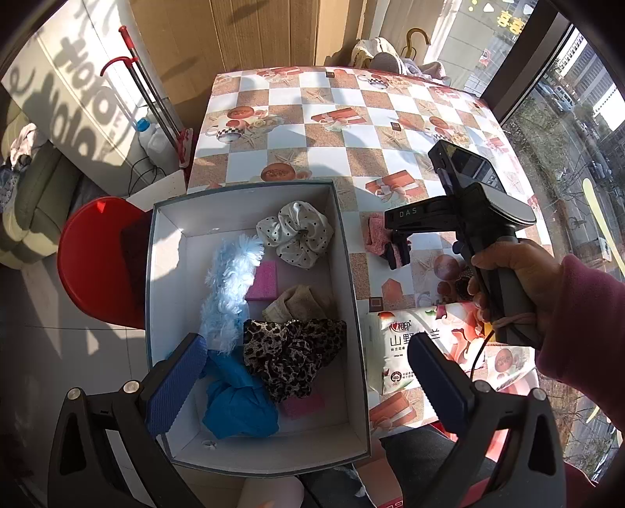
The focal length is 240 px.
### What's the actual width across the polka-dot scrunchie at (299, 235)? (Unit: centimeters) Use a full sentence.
The polka-dot scrunchie at (299, 235) has a width of 7.0cm.

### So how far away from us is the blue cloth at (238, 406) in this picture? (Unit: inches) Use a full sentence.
The distance from the camera to the blue cloth at (238, 406) is 8.5in.

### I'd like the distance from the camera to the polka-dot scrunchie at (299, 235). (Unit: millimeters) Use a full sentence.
The z-distance from the camera to the polka-dot scrunchie at (299, 235) is 294mm.

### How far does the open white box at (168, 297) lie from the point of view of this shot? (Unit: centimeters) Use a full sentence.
The open white box at (168, 297) lies at roughly 24.7cm from the camera.

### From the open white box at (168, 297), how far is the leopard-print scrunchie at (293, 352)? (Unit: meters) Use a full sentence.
The estimated distance from the leopard-print scrunchie at (293, 352) to the open white box at (168, 297) is 0.158m.

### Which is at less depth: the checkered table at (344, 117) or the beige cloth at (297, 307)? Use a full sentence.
Of the beige cloth at (297, 307) and the checkered table at (344, 117), the one nearer the lens is the beige cloth.

